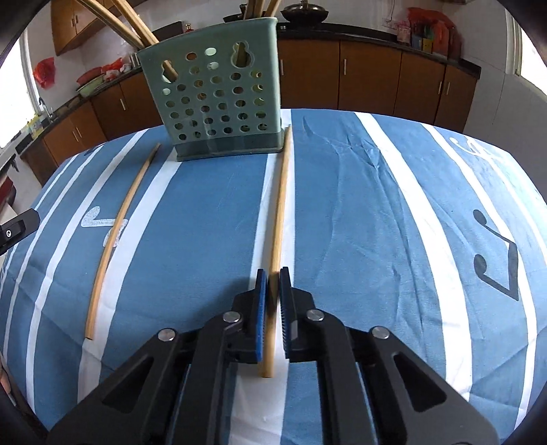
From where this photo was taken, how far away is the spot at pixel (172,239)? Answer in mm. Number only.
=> 158
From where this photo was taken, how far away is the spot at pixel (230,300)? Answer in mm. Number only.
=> 125
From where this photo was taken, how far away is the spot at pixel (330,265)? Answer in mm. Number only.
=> 135
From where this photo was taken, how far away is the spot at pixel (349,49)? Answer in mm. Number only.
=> 876
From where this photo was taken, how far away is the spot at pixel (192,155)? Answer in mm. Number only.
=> 229
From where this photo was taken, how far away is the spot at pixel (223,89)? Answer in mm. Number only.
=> 166
